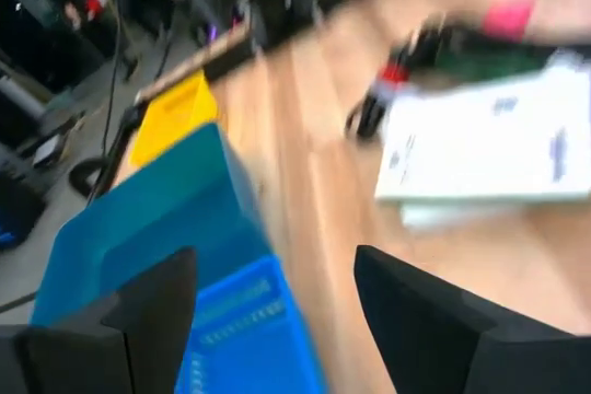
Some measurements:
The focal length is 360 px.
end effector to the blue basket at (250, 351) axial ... 118 millimetres
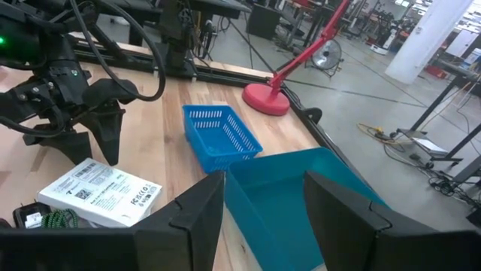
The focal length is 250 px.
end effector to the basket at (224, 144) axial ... 396 millimetres
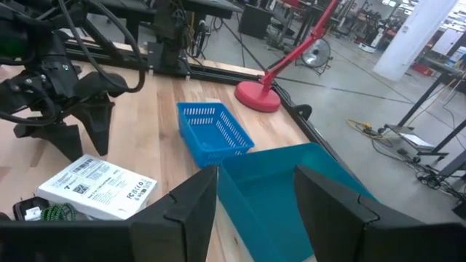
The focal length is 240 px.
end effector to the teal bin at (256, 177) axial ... 311 millimetres
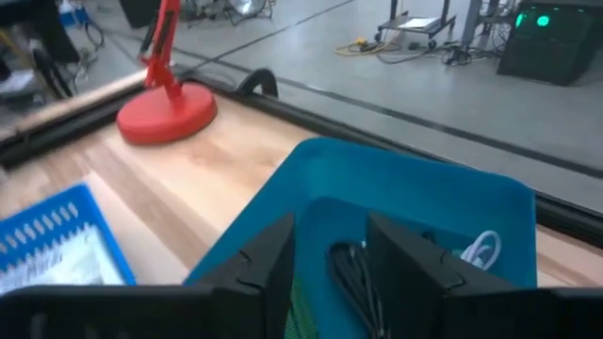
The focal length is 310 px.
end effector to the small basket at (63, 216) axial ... 156 millimetres
